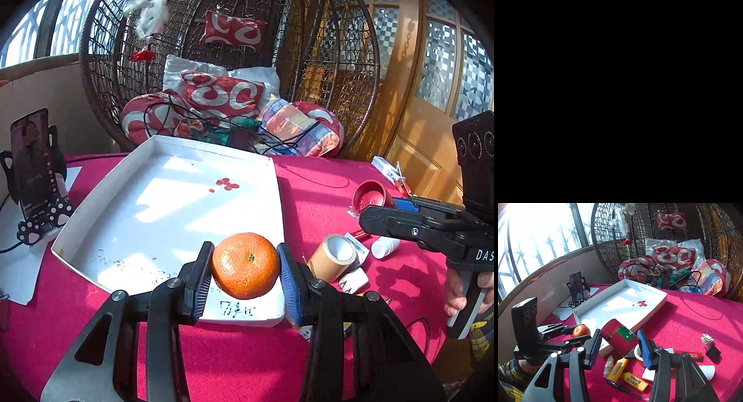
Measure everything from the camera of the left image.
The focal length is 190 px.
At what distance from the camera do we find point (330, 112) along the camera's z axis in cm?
53.7

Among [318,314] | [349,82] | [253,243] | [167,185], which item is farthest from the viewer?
[349,82]

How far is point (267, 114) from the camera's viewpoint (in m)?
0.70

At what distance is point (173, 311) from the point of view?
63 mm

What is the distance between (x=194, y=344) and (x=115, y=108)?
56.8cm

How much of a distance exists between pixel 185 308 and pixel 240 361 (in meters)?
0.12

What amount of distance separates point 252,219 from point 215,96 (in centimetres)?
62.7

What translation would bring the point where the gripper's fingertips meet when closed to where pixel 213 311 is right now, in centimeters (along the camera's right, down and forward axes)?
(-3.1, 7.4, 3.6)

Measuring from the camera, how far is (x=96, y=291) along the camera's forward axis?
0.456 ft

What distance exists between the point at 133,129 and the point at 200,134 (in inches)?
8.38

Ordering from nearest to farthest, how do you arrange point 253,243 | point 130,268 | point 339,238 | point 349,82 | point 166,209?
point 253,243 → point 130,268 → point 339,238 → point 166,209 → point 349,82

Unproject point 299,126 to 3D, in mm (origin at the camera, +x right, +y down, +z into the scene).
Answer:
(179, -248, 569)

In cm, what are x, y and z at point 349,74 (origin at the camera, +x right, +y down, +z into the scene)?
(44.1, -53.8, 57.7)

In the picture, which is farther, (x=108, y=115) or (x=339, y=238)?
(x=108, y=115)

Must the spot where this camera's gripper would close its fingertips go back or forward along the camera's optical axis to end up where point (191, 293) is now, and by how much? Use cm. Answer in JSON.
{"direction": "back", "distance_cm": 5.9}

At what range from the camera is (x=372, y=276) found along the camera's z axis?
23.4 centimetres

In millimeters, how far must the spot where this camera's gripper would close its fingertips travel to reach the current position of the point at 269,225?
142

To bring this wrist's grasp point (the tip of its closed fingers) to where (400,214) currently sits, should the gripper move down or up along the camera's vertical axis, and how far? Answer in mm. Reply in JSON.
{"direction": "up", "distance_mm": 27}

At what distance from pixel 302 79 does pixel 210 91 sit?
1.539ft

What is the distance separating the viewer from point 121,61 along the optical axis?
15.42 inches

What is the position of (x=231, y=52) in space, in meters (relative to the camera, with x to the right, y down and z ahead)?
(-0.073, -0.786, 0.773)

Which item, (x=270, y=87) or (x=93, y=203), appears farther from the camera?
(x=270, y=87)

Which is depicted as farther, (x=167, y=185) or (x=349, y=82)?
(x=349, y=82)

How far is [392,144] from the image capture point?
579 millimetres

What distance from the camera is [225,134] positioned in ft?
1.61

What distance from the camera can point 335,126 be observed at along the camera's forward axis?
19.91 inches

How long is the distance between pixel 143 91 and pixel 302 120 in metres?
0.60
